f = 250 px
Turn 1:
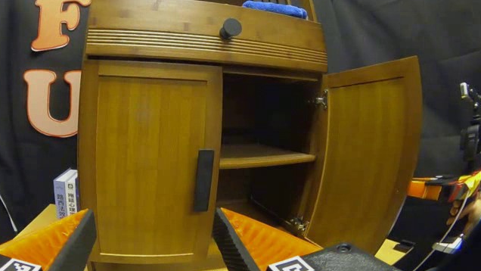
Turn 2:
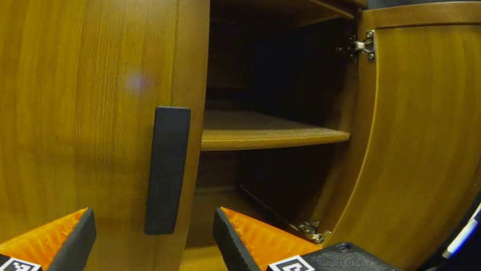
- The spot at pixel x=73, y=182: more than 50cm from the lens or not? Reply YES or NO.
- NO
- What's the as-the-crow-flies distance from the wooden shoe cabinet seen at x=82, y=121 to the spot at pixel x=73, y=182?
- ~8.2cm
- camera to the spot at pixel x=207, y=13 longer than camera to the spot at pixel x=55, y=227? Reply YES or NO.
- YES
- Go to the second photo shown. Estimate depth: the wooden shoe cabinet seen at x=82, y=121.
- Approximately 19.9cm.
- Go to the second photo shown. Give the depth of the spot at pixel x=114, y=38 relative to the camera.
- Roughly 18.8cm from the viewpoint.
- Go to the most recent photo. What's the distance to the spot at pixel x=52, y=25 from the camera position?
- 15.1cm or so.
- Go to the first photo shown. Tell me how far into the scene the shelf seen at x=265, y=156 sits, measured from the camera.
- Around 61.3cm.
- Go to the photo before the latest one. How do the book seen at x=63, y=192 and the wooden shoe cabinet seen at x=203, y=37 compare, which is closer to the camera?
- Going with the wooden shoe cabinet.
